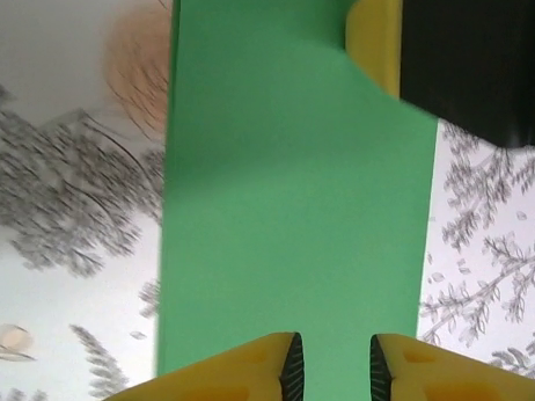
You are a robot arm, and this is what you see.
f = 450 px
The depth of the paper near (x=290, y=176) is 155 mm.
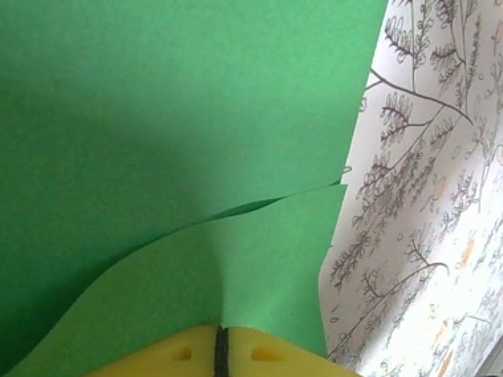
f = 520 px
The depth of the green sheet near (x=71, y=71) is 59 mm.
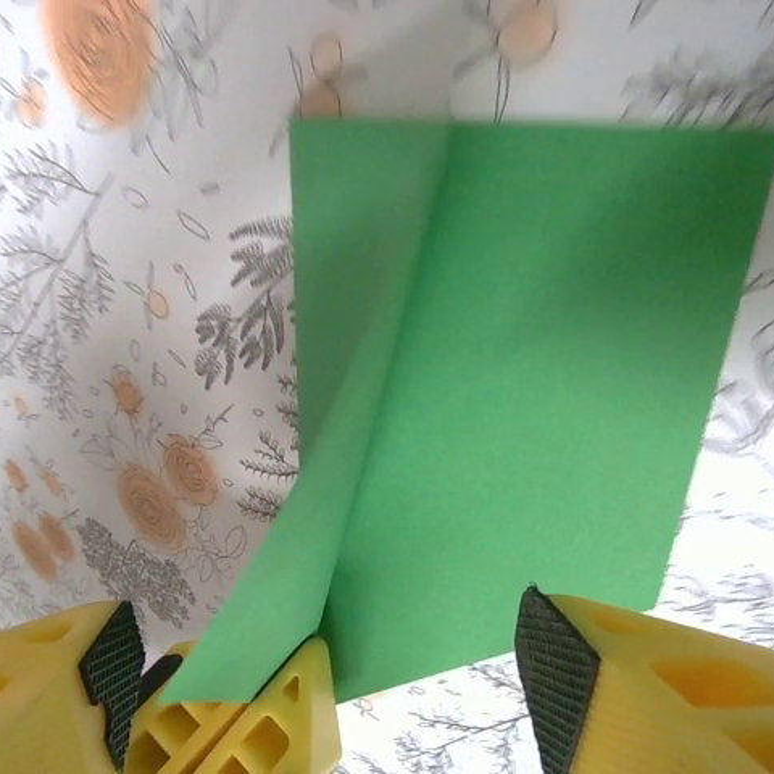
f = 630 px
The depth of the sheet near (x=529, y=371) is 136 mm.
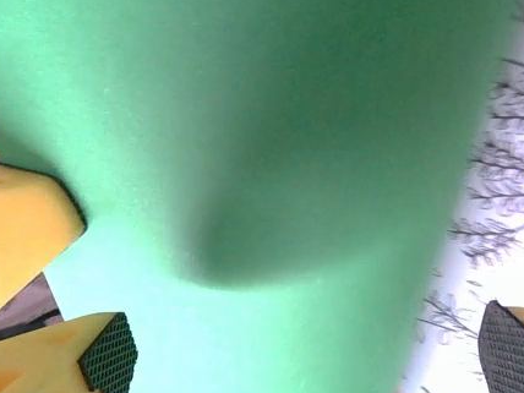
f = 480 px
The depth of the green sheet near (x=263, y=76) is 82 mm.
